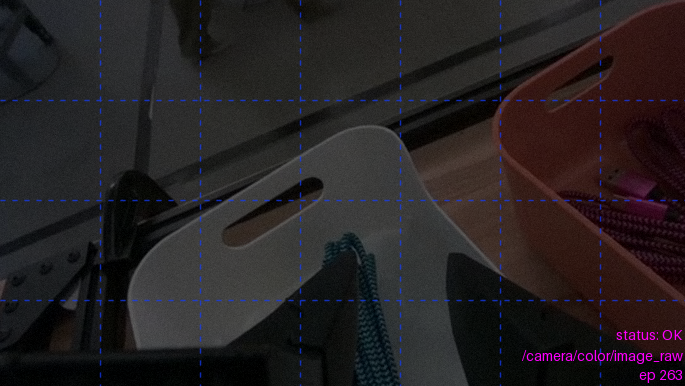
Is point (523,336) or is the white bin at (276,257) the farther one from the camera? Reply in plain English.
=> Between point (523,336) and the white bin at (276,257), the more distant from the lens is the white bin at (276,257).
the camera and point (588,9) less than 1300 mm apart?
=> no
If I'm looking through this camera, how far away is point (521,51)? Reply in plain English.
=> The camera sees point (521,51) at a depth of 1603 mm.
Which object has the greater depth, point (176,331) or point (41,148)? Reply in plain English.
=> In this photo, of point (176,331) and point (41,148), the more distant one is point (41,148).
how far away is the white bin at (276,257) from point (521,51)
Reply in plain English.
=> In the real scene, point (521,51) and the white bin at (276,257) are separated by 1681 mm, point to point.
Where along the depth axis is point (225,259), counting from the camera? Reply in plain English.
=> Seen from the camera, point (225,259) lies at a depth of 210 mm.
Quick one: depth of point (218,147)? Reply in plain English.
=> From where the picture was taken, point (218,147) is about 1766 mm away.
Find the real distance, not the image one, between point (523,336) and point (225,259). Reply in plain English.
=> The estimated distance from point (225,259) to point (523,336) is 171 mm.
